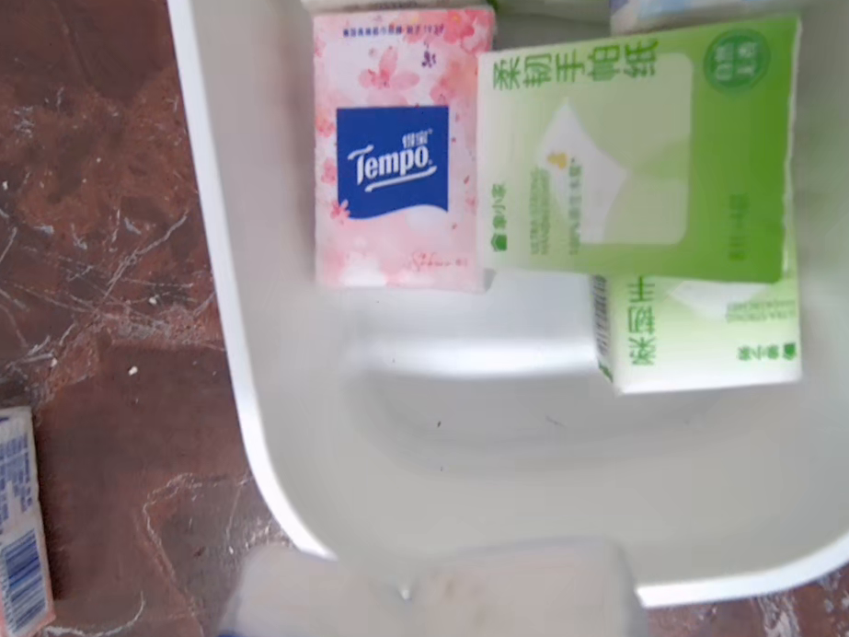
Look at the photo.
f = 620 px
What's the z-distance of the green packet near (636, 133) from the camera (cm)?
14.3 centimeters
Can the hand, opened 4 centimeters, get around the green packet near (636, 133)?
no
